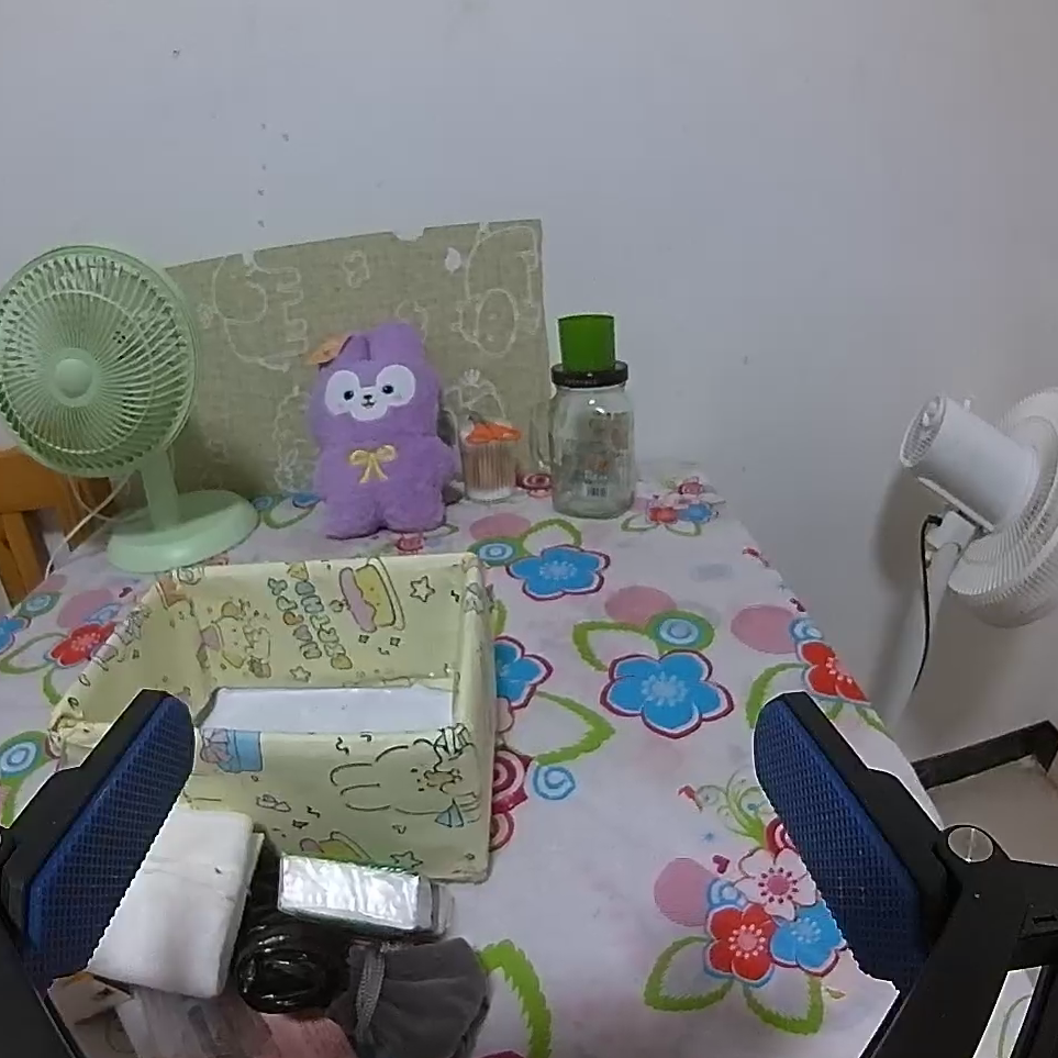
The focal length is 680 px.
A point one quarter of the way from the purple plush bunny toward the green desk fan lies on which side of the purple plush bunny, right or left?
left
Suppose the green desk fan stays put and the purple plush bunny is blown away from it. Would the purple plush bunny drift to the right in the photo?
yes
